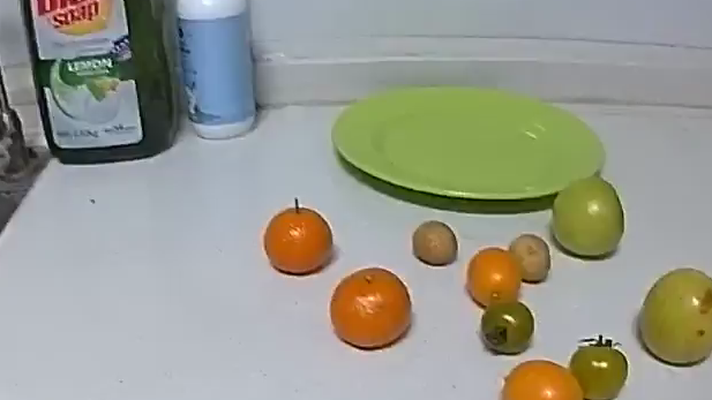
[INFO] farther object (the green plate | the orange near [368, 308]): the green plate
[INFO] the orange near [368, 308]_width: 41 mm
